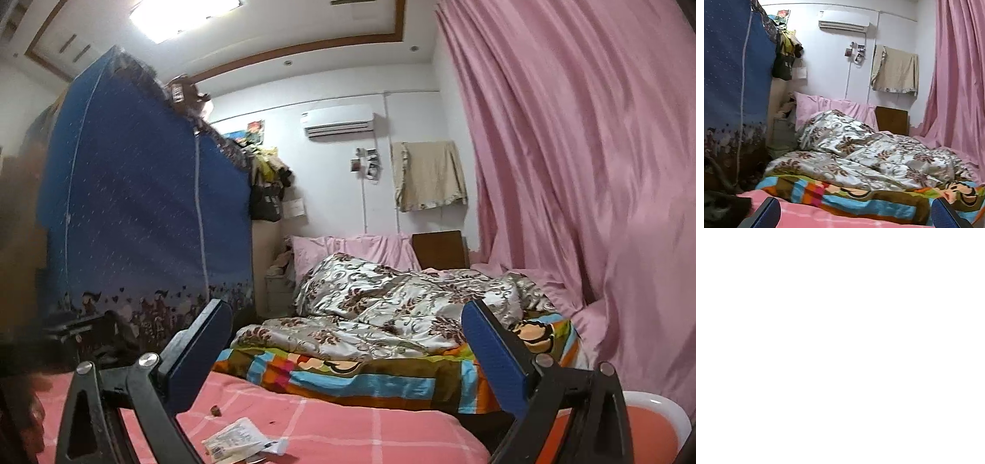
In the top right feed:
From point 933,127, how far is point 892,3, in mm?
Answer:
My estimate is 2477 mm.
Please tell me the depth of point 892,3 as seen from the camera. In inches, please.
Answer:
112.2 in or so.
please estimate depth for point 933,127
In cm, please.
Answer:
Looks like 184.9 cm.
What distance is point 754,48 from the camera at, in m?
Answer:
Depth: 1.291 m.
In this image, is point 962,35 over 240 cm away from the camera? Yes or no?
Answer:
no
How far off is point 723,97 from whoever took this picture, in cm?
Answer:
90.7 cm or so.
